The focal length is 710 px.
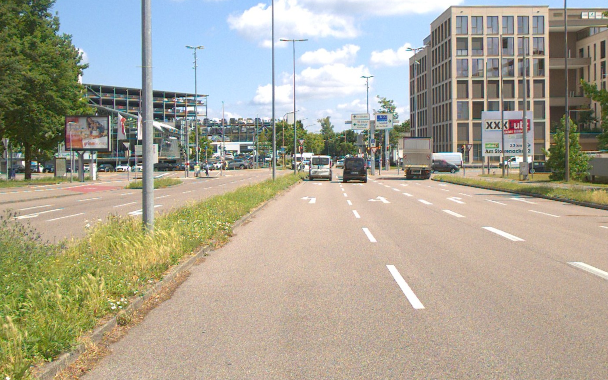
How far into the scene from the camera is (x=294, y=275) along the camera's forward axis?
31.6 feet

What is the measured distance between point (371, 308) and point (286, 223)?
10628 millimetres

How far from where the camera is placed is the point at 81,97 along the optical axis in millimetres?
68068

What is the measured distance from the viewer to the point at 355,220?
18827mm

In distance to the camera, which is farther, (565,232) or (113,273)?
(565,232)

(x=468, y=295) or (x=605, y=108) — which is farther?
(x=605, y=108)

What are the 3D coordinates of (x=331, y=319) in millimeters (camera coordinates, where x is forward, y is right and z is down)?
(7034, 275, 1219)

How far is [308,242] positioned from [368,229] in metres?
2.92

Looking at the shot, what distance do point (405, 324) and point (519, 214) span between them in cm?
1483

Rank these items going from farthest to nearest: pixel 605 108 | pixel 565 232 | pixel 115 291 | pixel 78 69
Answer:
pixel 78 69
pixel 605 108
pixel 565 232
pixel 115 291

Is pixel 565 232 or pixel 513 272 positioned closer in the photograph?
pixel 513 272

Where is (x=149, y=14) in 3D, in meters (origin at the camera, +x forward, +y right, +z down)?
(11.66, -2.55, -2.76)

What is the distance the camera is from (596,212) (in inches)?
857

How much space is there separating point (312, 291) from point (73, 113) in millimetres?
62264

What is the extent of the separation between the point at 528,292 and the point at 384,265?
261cm

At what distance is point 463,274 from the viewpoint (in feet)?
31.9

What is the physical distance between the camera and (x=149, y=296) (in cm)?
767

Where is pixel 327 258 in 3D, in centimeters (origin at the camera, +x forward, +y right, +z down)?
(1132, 37, 104)

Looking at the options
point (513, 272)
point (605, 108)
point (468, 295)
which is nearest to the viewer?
point (468, 295)

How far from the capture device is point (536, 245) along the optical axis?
13.1 meters

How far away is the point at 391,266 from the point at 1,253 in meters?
5.62

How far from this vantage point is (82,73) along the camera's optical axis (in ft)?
229

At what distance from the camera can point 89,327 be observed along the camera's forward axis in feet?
19.6
